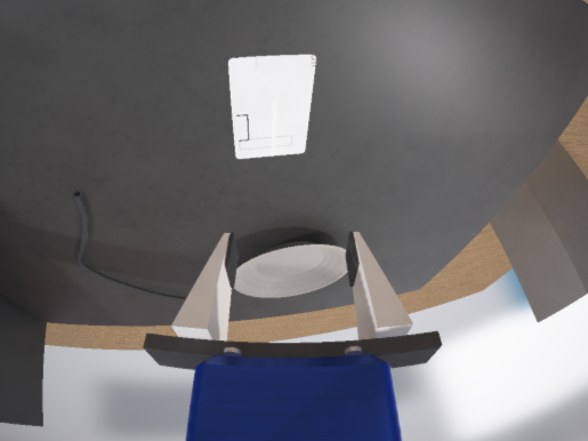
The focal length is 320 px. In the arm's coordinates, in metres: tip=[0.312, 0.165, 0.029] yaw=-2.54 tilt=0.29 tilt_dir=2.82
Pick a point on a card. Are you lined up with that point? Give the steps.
Card: at (271, 103)
Where the gripper would land: (260, 89)
Gap right in the picture ~ 0.006 m
Gap up in the picture ~ -0.013 m
Picture right, in the arm's axes = (cos(yaw), sin(yaw)) = (cos(-2.54), sin(-2.54)) = (-0.824, -0.566)
Picture up, in the arm's axes = (-sin(yaw), cos(yaw)) = (0.566, -0.824)
Move = gap right * picture right + gap up * picture up = 0.006 * (-0.824, -0.566) + (-0.013) * (0.566, -0.824) = (-0.012, 0.007) m
New position = tip + move = (0.312, 0.165) + (-0.012, 0.007) = (0.300, 0.172) m
Length of the move = sqrt((-0.012)**2 + 0.007**2) = 0.014 m
Lined up (within 0.02 m)? 0.014 < 0.02, so yes
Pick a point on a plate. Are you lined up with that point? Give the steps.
Plate: at (291, 270)
Where the gripper would land: (260, 89)
Gap right in the picture ~ 0.020 m
Gap up in the picture ~ -0.278 m
Picture right, in the arm's axes = (cos(yaw), sin(yaw)) = (cos(-2.54), sin(-2.54)) = (-0.824, -0.566)
Picture up, in the arm's axes = (-sin(yaw), cos(yaw)) = (0.566, -0.824)
Move = gap right * picture right + gap up * picture up = 0.020 * (-0.824, -0.566) + (-0.278) * (0.566, -0.824) = (-0.174, 0.218) m
New position = tip + move = (0.312, 0.165) + (-0.174, 0.218) = (0.138, 0.383) m
Length of the move = sqrt((-0.174)**2 + 0.218**2) = 0.279 m
Lined up (within 0.02 m)? 0.279 >= 0.02, so no
